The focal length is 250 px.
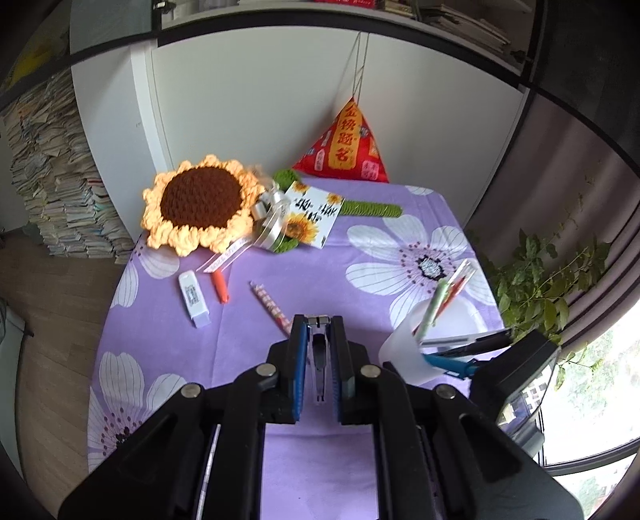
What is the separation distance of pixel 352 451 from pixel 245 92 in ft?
2.208

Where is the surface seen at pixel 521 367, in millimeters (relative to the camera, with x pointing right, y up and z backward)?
(113, -60, -95)

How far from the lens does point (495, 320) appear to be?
0.962 feet

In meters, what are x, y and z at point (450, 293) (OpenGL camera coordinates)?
(0.112, -0.027, -0.192)

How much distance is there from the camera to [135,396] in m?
0.186

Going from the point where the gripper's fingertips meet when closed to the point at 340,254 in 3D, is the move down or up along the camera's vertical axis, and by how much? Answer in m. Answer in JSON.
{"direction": "up", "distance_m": 0.045}

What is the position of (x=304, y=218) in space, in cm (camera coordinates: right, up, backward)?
(-2.4, 6.1, -34.3)

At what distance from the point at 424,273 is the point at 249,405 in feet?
1.066

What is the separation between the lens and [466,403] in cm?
5.8

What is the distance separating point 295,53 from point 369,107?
22.8cm

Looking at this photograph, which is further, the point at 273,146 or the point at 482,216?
the point at 482,216

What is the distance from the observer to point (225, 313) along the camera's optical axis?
272mm

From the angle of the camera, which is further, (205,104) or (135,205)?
(135,205)

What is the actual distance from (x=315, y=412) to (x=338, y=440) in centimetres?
3.9

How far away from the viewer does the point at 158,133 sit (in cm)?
47.8

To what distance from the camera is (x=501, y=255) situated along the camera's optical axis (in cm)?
71.3

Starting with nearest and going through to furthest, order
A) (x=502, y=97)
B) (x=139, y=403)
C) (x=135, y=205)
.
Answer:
(x=139, y=403), (x=502, y=97), (x=135, y=205)

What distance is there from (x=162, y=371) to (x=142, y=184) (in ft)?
1.900

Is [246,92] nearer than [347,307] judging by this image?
No

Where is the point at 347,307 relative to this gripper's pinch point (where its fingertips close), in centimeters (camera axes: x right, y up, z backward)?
(3.1, -2.0, -16.3)

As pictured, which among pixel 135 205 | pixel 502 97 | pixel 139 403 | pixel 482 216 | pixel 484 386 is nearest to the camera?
pixel 484 386

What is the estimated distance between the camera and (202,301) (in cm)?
26.1

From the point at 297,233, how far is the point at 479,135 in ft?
2.141

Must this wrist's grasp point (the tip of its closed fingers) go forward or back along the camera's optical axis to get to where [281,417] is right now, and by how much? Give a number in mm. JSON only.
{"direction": "back", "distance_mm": 63}

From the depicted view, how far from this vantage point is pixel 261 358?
24.4cm

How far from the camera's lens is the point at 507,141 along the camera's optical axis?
55.2 cm

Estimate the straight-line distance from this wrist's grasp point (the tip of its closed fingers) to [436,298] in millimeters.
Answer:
114
